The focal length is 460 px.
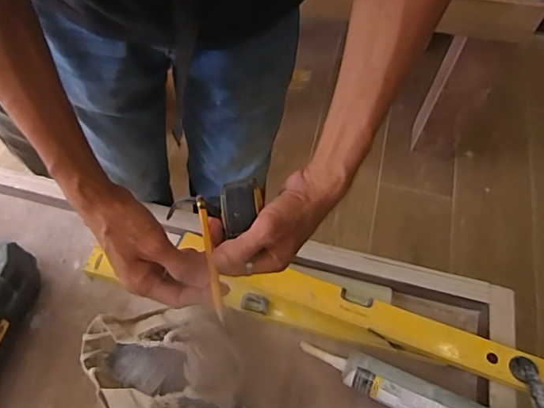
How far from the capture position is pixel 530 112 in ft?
4.85

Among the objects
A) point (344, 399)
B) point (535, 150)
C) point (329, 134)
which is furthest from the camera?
point (535, 150)

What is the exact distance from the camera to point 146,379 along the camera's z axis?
64.0cm

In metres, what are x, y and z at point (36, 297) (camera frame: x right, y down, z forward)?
(-0.402, 0.160, 0.736)

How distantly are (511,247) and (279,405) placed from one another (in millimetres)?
830

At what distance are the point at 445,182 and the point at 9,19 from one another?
4.042 feet

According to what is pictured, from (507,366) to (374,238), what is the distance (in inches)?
23.59

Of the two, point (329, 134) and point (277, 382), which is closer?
point (329, 134)

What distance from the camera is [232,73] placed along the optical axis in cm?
52.0

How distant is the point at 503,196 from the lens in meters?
1.34

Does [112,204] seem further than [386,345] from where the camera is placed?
No

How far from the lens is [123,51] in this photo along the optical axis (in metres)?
0.47

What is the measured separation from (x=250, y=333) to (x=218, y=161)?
11.23 inches

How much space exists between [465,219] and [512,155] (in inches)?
11.61

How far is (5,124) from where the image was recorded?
0.94m

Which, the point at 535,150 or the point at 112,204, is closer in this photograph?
the point at 112,204

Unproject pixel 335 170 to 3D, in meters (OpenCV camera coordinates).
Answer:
(0.053, -0.029, 0.404)

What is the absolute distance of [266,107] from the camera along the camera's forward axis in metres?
0.59

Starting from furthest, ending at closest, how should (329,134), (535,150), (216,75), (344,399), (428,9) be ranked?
1. (535,150)
2. (344,399)
3. (216,75)
4. (329,134)
5. (428,9)

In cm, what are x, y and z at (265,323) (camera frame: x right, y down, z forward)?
(-1.5, 19.8, 75.8)

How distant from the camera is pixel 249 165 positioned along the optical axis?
0.70 m

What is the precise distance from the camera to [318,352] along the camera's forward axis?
71.8 centimetres

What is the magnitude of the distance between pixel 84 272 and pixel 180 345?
12.35 inches
